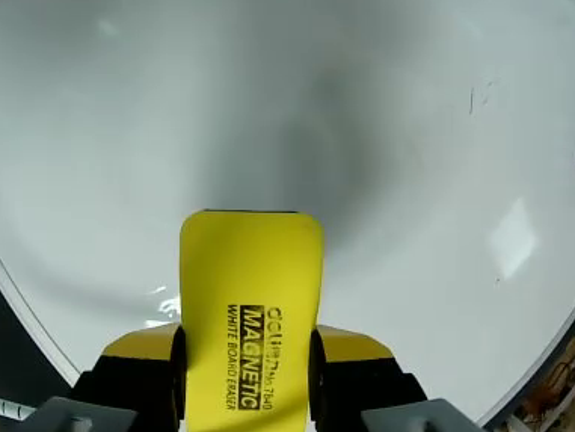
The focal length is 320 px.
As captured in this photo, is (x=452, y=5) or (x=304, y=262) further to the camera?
(x=452, y=5)

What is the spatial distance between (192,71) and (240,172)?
65mm

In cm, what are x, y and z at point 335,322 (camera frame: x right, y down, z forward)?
(3.0, 6.5, 18.6)

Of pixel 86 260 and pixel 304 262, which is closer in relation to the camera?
pixel 304 262

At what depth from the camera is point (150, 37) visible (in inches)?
6.16

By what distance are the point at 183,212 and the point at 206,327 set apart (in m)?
0.084

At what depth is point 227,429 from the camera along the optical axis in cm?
10.2

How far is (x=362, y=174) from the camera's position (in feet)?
0.590

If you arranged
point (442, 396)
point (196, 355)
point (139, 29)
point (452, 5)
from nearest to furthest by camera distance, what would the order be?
point (196, 355) → point (139, 29) → point (452, 5) → point (442, 396)

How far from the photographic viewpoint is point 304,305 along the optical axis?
106 millimetres

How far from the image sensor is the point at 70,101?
153mm

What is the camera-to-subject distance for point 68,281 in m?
0.162

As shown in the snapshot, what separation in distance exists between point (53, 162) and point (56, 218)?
1.38 inches

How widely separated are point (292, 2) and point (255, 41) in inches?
1.49

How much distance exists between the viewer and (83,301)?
164 mm

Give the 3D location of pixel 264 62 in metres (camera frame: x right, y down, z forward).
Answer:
(-0.011, -0.087, 0.167)

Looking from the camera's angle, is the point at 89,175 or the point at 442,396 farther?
the point at 442,396

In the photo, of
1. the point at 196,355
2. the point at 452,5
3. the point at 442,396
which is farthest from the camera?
the point at 442,396

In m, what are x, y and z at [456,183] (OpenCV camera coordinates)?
(0.113, -0.019, 0.189)

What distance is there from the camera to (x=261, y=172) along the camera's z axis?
0.172 metres

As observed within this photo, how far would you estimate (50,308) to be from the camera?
0.529 feet

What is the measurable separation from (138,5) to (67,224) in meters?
0.147

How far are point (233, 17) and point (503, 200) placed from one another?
22.3cm
